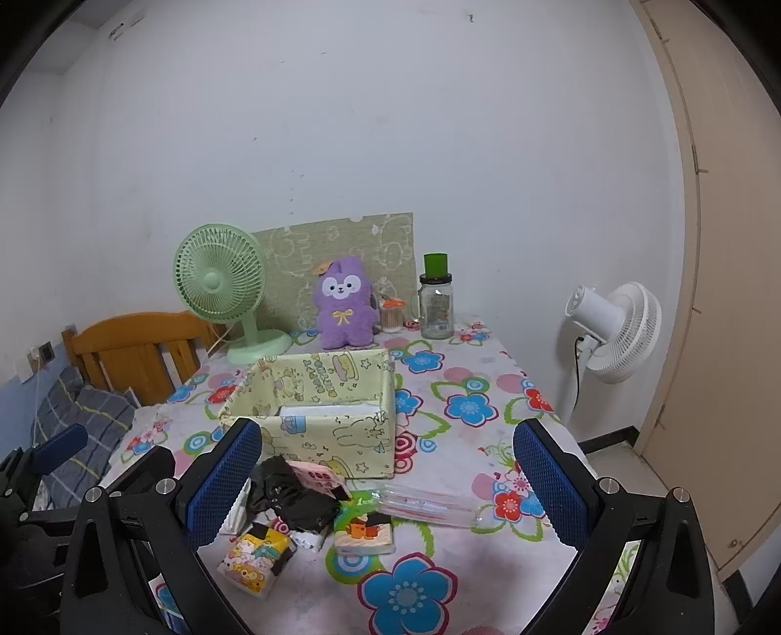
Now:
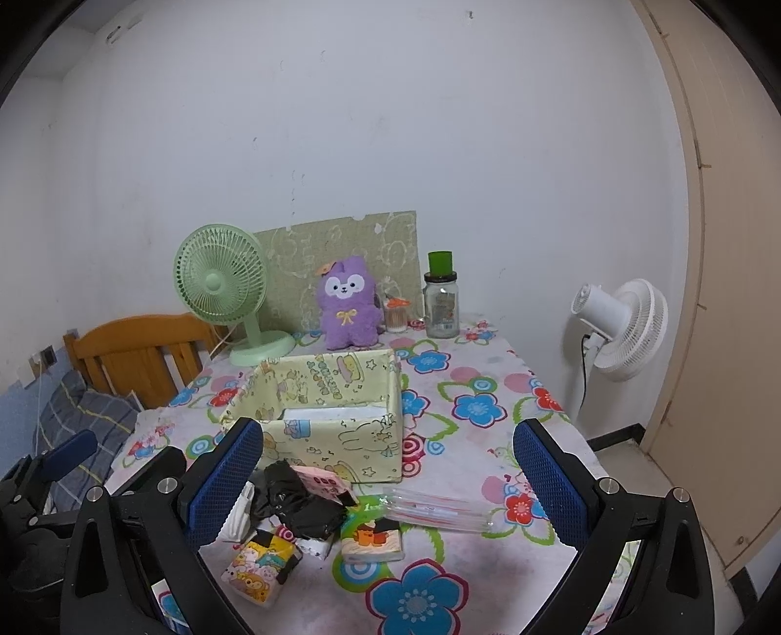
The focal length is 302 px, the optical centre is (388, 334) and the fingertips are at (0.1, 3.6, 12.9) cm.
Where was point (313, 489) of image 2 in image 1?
[307, 483]
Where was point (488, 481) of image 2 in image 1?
[478, 478]
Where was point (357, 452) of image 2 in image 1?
[351, 448]
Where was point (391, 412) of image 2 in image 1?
[384, 409]
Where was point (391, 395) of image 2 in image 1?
[384, 393]
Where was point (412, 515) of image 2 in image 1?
[404, 509]
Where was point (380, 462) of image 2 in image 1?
[373, 458]
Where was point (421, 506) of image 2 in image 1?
[413, 500]
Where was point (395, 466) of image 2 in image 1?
[388, 462]
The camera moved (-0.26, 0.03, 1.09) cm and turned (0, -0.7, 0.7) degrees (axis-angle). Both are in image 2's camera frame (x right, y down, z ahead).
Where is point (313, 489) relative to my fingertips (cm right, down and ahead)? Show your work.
Match in image 1: (307, 483)
Lens distortion: too large to triangulate
Depth by eye ≈ 28.0 cm
Right of the camera ≈ -7.9 cm
Down from the camera ≈ 16.3 cm
From the fingertips = (right, down, depth) − fingertips = (-7.9, 16.3, 28.0) − (0.1, 3.6, 12.9) = (-8.0, 12.7, 15.1) cm
Between the fingers? no
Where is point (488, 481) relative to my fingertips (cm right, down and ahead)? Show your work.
Match in image 1: (478, 478)
Lens distortion: too large to triangulate
Depth by eye ≈ 29.2 cm
Right of the camera ≈ 11.2 cm
Down from the camera ≈ 16.3 cm
From the fingertips = (right, down, depth) − fingertips = (11.2, 16.3, 29.2) − (0.1, 3.6, 12.9) = (11.1, 12.7, 16.3) cm
Between the fingers? no
